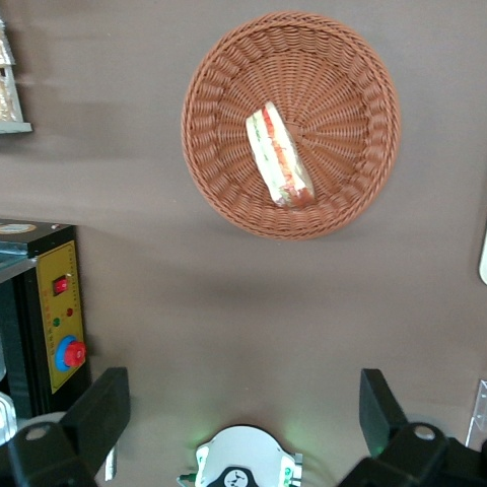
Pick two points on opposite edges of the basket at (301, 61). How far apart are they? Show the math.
True size: about 29.1 cm
Edges: (182, 125), (399, 125)
Apparent size = 399 - 182 = 217 px
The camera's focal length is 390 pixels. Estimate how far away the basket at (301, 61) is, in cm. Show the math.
Depth = focal length * true size / apparent size = 390 * 29.1 / 217 = 52.3 cm
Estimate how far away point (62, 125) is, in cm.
60.3
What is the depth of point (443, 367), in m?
0.66
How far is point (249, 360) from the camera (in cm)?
68.9
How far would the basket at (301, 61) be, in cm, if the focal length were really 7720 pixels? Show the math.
Depth = focal length * true size / apparent size = 7720 * 29.1 / 217 = 1035.3 cm
